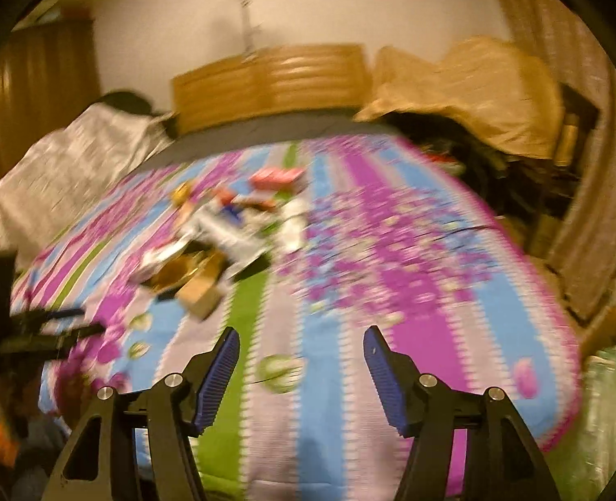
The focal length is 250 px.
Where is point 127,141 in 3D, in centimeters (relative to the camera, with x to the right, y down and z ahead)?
(-117.2, -74.2, 121.4)

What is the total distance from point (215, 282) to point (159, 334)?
0.107 meters

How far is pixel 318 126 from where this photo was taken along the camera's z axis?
3.762 ft

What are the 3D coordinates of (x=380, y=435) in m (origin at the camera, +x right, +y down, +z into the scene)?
(0.060, 0.148, 0.156)

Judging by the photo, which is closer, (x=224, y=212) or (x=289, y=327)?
(x=289, y=327)

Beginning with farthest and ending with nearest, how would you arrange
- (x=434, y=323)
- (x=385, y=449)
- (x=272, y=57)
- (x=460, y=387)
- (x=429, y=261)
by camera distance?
(x=272, y=57)
(x=429, y=261)
(x=434, y=323)
(x=460, y=387)
(x=385, y=449)

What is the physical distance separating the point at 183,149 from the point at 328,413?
4.761ft

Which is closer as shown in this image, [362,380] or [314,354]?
[362,380]

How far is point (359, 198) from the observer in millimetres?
475

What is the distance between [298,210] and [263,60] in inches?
67.40

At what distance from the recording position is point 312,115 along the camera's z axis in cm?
143.0

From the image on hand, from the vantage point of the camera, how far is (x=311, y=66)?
1.444 metres

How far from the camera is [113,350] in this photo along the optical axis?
23.0cm

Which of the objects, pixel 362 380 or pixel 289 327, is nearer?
pixel 362 380

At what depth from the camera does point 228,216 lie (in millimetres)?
355

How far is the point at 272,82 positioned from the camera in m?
1.511

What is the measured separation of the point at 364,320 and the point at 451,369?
10.7 cm

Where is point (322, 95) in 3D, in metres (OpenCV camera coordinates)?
(0.114, -1.119, 1.557)

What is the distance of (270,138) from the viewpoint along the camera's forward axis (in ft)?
3.420

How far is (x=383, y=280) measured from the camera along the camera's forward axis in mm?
295

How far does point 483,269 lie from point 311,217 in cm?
29.1

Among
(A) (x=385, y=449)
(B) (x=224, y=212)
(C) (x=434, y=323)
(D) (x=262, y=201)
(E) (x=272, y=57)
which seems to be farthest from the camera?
(E) (x=272, y=57)

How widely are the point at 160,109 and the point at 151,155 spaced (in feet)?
2.132
